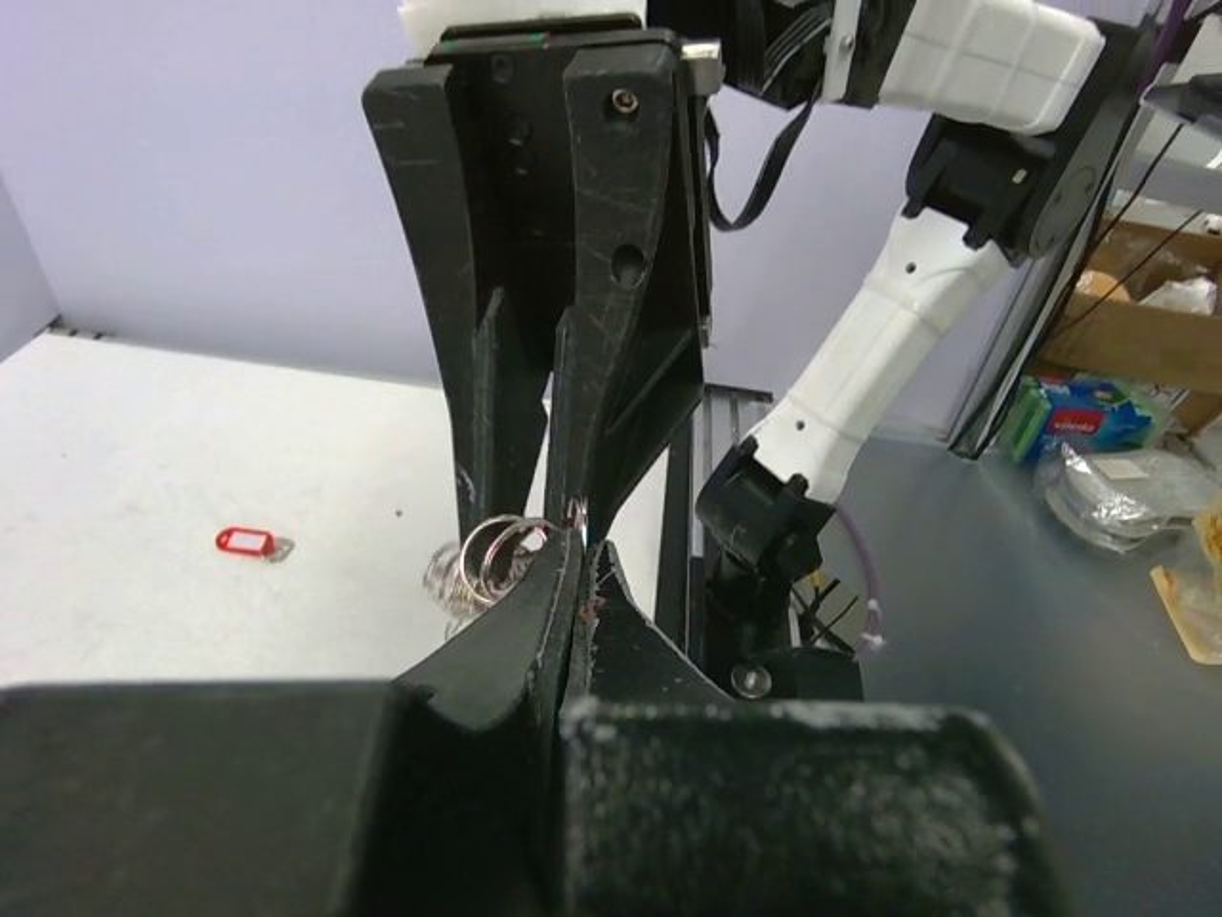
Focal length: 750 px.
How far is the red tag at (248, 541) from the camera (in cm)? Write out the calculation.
True size ≈ 4.9 cm
Edges: (216, 538), (273, 544)
Size in pixels = √((273 − 216)² + (544 − 538)²) = 57 px
Depth = focal length × true size ÷ size in pixels = 750 × 4.9 ÷ 57 = 64.5 cm
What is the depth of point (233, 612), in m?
0.567
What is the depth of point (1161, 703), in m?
0.584
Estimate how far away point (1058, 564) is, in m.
0.692
